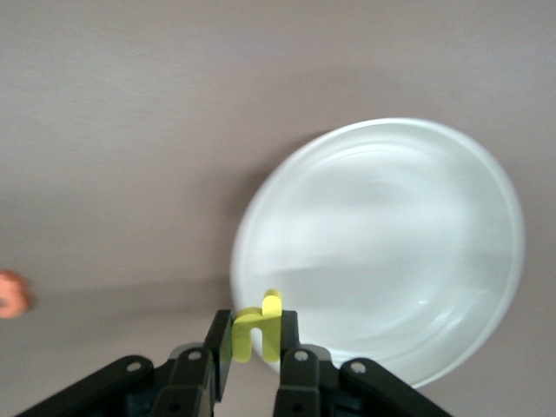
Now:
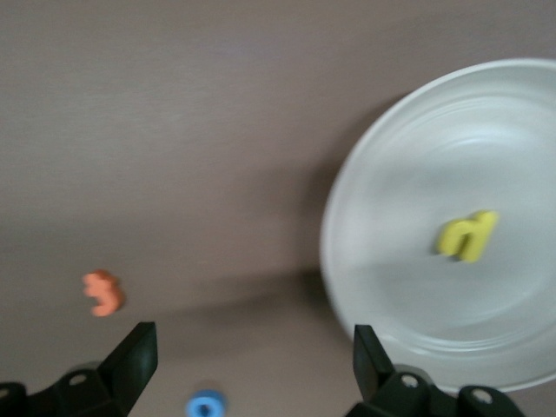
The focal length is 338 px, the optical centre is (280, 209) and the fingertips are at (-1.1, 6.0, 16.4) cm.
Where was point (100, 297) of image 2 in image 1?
[6, 298]
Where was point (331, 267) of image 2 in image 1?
[243, 267]
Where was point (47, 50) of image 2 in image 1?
out of view
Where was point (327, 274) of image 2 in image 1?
[238, 274]
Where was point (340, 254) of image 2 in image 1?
[255, 256]
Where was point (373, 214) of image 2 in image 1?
[292, 224]
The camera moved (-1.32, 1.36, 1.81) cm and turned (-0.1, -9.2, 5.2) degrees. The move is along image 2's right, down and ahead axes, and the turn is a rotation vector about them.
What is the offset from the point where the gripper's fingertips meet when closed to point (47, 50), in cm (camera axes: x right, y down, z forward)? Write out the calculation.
Same point in image 1: out of view, so can't triangulate
Depth by eye: about 20.1 cm
Right of the camera: about -14.1 cm
Down from the camera: about -9.6 cm
From the fingertips = (right, down, depth) - fingertips = (-14.1, -9.6, 20.1) - (-1.1, 6.0, 16.4) = (-13.0, -15.6, 3.7) cm
Between the fingers? no
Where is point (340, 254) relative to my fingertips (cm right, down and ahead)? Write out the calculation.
Same point in image 1: (255, 256)
Lens distortion: small
Without the rotation = (255, 256) rotated by (0.1, 9.2, -5.2) degrees = (314, 255)
Shift in x = 314 - 340 = -26 px
Pixels from centre = 314 - 280 = 34 px
Depth = (focal length * move right - pixels from centre * move ahead) / shift = (338 * (-1.32) - 34 * 1.81) / (-26) = (-446.16 - 61.54) / (-26) = -507.7 / (-26) = 19.5 cm
Right of the camera = (x - centre x) * depth / focal length = (340 - 280) * 19.5 / 338 = 3.5 cm
Down from the camera = (y - centre y) * depth / focal length = (254 - 209) * 19.5 / 338 = 2.6 cm
From the fingertips = (right, down, depth) - fingertips = (3.5, 2.6, 19.5) - (-1.1, 6.0, 16.4) = (4.6, -3.4, 3.1) cm
Between the fingers? no
